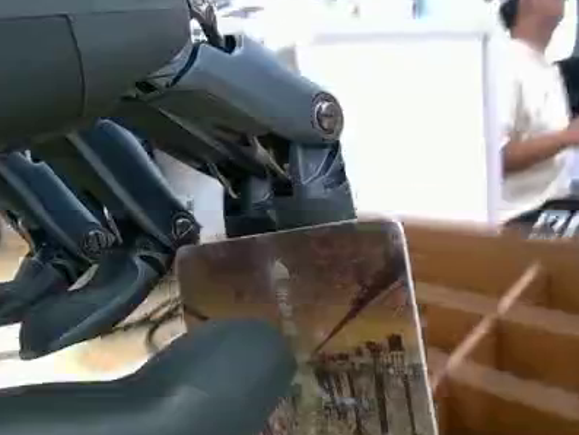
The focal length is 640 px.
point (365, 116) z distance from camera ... 471 millimeters
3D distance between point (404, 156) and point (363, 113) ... 53 millimeters
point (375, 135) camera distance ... 477 millimeters
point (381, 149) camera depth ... 483 millimeters
